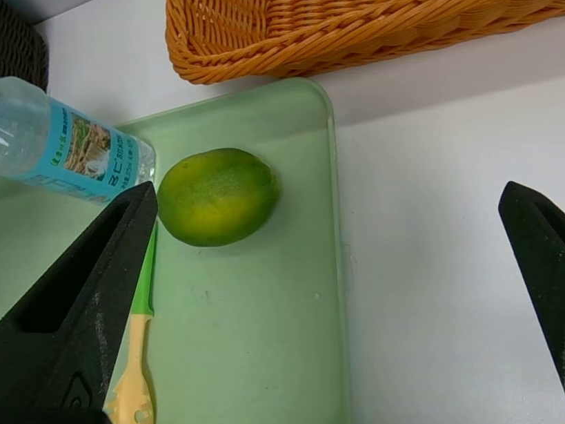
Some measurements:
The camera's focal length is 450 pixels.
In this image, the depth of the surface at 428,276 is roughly 278 mm.
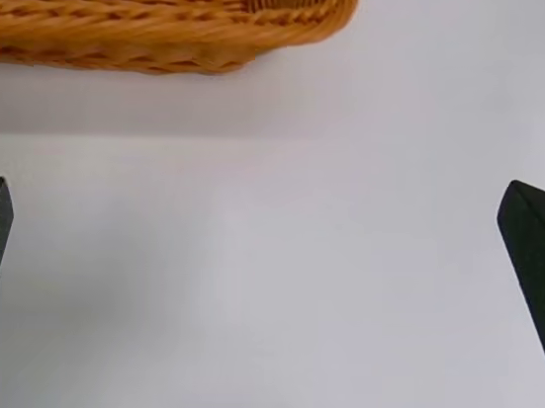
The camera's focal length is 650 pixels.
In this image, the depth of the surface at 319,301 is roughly 354 mm.
